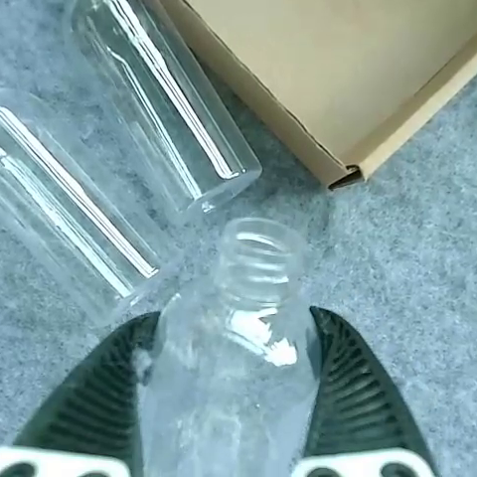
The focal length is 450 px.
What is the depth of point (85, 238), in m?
0.19
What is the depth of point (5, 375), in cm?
18.6
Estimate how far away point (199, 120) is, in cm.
16.6
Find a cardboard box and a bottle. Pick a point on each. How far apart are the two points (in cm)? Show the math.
Cardboard box: at (345, 77), depth: about 20.2 cm
Bottle: at (106, 255), depth: about 19.1 cm
Offset across the image: about 13.1 cm
Depth offset = 20.2 - 19.1 = 1.1 cm
Straight-line distance = sqrt(offset across the image^2 + depth offset^2) = sqrt(13.1^2 + 1.1^2) = 13.1 cm
